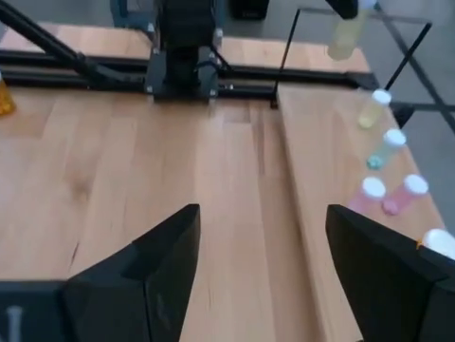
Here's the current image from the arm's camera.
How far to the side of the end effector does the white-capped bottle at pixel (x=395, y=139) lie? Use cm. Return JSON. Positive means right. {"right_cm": 20.2}
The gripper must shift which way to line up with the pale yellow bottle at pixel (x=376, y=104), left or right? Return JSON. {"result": "right"}
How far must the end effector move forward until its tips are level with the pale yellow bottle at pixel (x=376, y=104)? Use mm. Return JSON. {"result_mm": 359}
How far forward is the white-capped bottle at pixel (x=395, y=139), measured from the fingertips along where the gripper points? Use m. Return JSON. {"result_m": 0.291}
